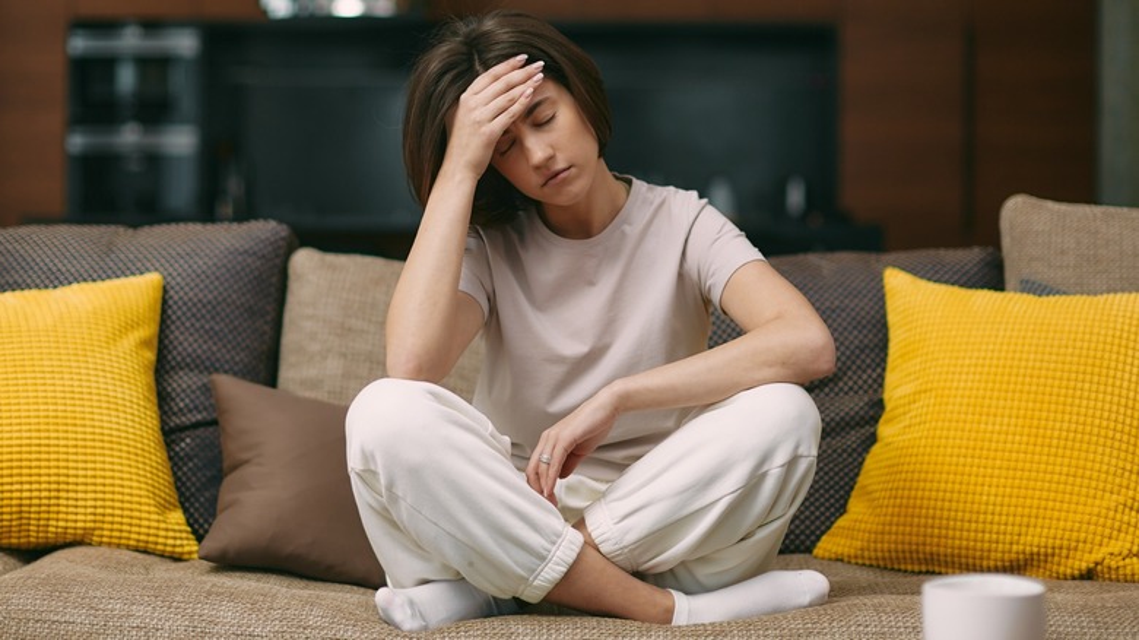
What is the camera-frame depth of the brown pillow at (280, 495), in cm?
339.4
